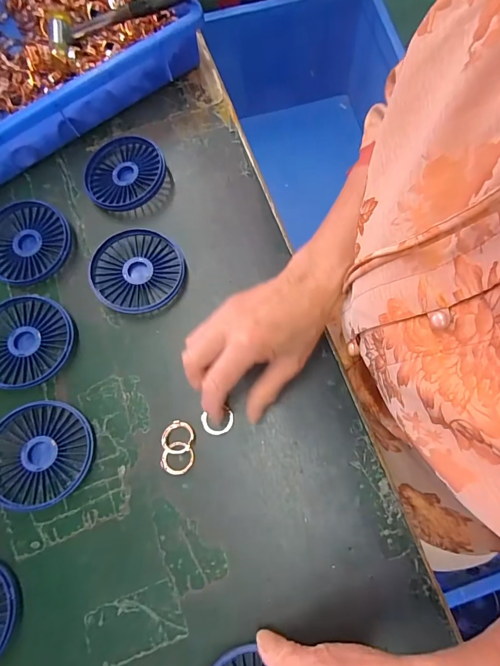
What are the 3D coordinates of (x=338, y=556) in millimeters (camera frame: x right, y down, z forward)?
(77, 187, 312)

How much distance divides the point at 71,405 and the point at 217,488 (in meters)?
0.15

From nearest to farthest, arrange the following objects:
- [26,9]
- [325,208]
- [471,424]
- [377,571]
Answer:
[471,424], [377,571], [26,9], [325,208]

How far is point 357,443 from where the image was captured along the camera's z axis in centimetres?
33.3

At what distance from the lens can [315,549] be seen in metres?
0.31

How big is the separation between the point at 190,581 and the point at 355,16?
3.078ft

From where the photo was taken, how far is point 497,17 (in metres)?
0.16

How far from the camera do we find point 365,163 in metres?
0.32

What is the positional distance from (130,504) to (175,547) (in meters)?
0.05

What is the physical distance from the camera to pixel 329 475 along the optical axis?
0.33 meters

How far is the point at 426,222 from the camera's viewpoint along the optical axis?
20.6 centimetres

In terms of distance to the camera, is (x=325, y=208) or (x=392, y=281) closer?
(x=392, y=281)

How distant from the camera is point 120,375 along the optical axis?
36.9 cm

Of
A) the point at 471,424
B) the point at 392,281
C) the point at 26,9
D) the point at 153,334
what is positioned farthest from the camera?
the point at 26,9

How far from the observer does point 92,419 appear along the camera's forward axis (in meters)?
0.36

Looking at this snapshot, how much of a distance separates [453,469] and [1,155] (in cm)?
48.7

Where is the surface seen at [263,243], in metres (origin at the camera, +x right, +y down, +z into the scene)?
(0.019, -0.094, 0.389)

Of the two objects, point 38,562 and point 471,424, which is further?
point 38,562

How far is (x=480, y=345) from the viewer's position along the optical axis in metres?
0.19

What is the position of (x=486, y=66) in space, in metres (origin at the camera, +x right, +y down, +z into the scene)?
(0.115, -0.128, 0.167)

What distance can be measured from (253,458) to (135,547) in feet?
0.39

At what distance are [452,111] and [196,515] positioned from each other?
34.3 cm

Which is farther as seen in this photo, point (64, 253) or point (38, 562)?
point (64, 253)
